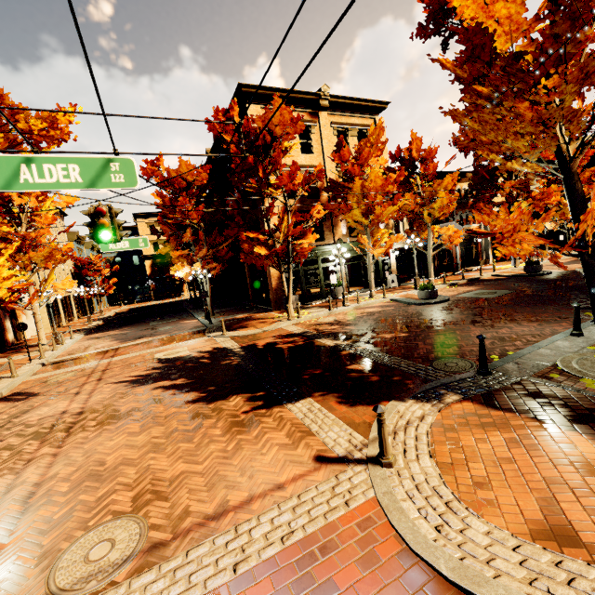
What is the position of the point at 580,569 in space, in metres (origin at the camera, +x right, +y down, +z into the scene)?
(2.47, 2.37, 2.59)

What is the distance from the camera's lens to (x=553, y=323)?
9.62 meters

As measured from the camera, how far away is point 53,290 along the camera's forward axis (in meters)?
17.7

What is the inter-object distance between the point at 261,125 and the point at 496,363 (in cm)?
1319

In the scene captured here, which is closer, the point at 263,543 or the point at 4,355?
the point at 263,543

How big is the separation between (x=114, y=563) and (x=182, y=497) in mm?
998

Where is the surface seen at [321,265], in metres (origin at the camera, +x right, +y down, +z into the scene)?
(1.70, -2.30, 21.30)

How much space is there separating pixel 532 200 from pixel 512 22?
23.7 metres

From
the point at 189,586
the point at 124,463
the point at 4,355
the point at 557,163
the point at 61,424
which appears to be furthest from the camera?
the point at 4,355

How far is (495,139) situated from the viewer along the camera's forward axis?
6.31 m

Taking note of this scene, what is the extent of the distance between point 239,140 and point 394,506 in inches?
612

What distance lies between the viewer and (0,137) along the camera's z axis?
10289 mm

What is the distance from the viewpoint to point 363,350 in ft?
31.3

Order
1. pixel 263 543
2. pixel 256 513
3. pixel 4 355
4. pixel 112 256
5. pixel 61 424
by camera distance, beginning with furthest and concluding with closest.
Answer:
pixel 112 256
pixel 4 355
pixel 61 424
pixel 256 513
pixel 263 543

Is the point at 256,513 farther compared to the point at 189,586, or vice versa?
the point at 256,513

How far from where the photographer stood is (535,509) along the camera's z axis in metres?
3.28

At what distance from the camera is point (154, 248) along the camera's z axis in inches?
2040

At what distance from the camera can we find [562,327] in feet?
29.7

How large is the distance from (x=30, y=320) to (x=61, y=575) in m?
30.6

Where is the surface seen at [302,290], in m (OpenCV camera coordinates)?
(0.36, -0.49, 20.80)

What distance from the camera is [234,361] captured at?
10.5m

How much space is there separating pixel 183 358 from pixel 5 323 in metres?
19.3

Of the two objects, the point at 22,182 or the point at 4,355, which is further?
the point at 4,355
